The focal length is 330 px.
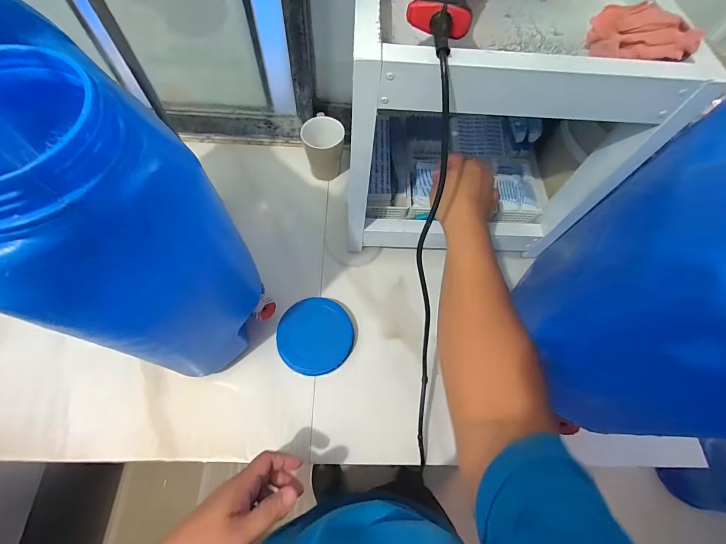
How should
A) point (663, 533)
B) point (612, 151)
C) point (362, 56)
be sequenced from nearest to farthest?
point (362, 56) < point (612, 151) < point (663, 533)

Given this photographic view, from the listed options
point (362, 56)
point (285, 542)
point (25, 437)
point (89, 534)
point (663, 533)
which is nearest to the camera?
point (362, 56)

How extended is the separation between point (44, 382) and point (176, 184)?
0.489 metres

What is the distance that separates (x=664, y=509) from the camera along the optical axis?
4.140 ft

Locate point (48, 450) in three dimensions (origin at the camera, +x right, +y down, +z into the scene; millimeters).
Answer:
(-440, 250, 467)

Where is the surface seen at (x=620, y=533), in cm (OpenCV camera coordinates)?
(16.9, 17.1, 22.1)

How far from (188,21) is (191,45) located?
3.8 cm

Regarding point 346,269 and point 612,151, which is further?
point 346,269

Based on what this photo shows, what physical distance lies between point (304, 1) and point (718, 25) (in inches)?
24.41

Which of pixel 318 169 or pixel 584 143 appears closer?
pixel 584 143

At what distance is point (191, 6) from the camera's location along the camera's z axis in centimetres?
51.4

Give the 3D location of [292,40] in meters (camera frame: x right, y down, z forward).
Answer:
(-0.114, -0.377, 0.536)

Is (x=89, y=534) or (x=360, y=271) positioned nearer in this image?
(x=360, y=271)

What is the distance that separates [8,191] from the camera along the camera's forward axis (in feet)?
0.535

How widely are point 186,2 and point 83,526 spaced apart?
1.332 m

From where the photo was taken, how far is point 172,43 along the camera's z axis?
1.827 feet

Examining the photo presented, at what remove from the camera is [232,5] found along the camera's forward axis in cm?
50.3

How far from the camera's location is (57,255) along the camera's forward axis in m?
0.203

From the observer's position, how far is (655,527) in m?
1.307

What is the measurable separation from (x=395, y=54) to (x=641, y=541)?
1986mm

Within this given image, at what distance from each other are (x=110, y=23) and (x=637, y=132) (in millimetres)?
590

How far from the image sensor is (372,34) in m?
0.311

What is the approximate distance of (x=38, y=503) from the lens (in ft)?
2.802
